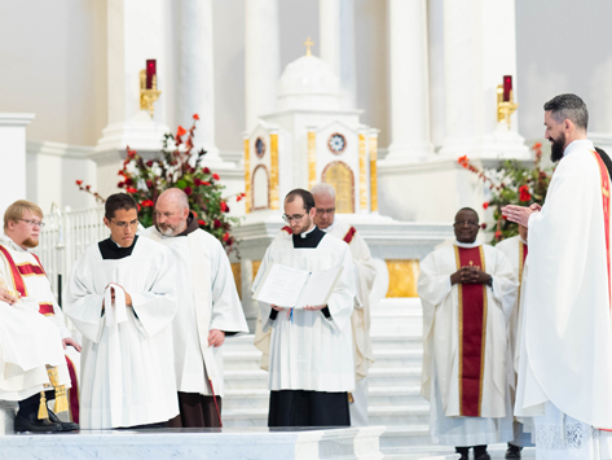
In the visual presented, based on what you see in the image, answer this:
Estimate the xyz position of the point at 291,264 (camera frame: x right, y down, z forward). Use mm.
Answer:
(-84, 205, 8025)

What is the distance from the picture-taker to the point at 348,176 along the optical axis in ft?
42.3

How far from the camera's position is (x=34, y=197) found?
13.9m

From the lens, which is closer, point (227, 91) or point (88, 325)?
point (88, 325)

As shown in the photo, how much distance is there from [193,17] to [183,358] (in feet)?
25.6

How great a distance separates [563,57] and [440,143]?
9.44ft

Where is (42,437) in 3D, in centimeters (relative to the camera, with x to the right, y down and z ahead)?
(-126, 99, 646)

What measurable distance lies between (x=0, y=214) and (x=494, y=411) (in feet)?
16.0

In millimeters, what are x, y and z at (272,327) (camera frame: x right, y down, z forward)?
(-197, 567, 7984)

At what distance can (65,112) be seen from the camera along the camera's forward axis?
16106 mm

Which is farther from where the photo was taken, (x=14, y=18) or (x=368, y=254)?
(x=14, y=18)

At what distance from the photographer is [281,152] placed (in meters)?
12.8

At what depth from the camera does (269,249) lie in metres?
8.18

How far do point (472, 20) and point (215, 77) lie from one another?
12.2 ft

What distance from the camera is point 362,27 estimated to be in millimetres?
17642

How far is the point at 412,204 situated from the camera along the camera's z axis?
14.8 metres

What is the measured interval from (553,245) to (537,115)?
12.7 meters

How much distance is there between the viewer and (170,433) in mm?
6508

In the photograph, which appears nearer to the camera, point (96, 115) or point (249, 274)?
point (249, 274)

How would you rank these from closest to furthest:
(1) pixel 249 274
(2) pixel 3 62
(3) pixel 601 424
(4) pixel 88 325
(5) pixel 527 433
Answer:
(3) pixel 601 424
(4) pixel 88 325
(5) pixel 527 433
(1) pixel 249 274
(2) pixel 3 62

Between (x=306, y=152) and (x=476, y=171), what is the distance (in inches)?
80.8

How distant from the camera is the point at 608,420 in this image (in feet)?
18.9

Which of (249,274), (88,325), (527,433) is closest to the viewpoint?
(88,325)
